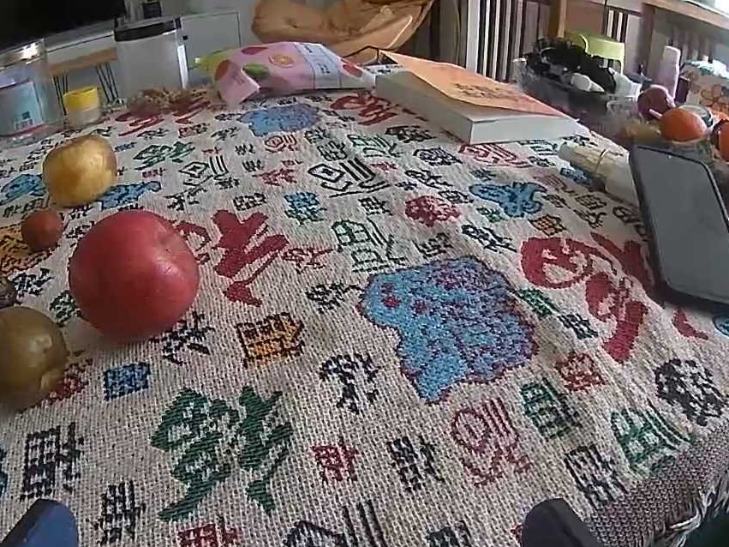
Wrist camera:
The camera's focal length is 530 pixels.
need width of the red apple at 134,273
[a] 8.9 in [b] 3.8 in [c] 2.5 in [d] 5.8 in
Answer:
c
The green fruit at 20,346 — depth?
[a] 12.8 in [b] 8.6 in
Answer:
b
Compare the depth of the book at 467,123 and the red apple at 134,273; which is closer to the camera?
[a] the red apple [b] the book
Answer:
a
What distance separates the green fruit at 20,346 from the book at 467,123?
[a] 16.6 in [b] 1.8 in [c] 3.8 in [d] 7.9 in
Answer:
a
